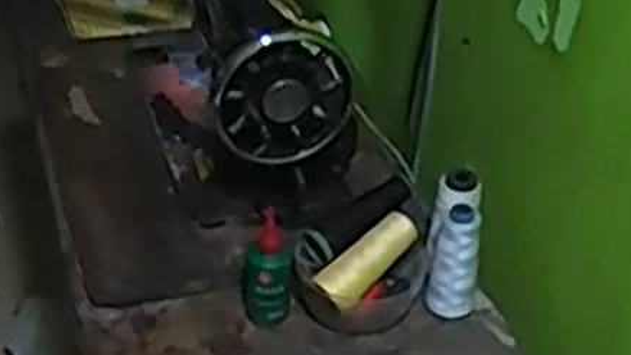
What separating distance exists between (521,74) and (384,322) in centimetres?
27.8

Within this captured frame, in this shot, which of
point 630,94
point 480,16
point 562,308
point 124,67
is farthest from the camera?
point 124,67

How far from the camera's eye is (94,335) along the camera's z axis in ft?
3.39

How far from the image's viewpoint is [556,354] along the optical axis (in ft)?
3.28

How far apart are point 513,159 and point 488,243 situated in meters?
0.09

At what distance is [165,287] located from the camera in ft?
3.59

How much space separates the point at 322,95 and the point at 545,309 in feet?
0.98

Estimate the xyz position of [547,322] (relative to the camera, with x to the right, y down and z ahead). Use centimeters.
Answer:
(21.5, 13.4, 100.8)

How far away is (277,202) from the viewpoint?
1147mm

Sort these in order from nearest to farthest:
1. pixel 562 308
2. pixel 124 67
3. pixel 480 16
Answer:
pixel 562 308 → pixel 480 16 → pixel 124 67

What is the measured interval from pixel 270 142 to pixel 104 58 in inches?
17.78

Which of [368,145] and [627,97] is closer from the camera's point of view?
[627,97]

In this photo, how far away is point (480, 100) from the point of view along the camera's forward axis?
1173 mm

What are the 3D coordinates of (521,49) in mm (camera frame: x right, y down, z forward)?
(203, -125, 1086)

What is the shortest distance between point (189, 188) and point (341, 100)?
0.646 ft

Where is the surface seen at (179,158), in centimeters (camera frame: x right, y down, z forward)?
(-15.4, -2.2, 124.5)

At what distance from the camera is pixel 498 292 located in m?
1.08

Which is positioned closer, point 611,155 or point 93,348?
point 611,155

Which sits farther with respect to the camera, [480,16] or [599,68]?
[480,16]

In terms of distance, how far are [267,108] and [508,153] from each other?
25.2 cm

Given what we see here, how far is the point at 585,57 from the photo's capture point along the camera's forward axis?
963 millimetres

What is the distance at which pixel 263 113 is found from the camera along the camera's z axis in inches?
41.81

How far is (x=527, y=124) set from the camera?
1079mm
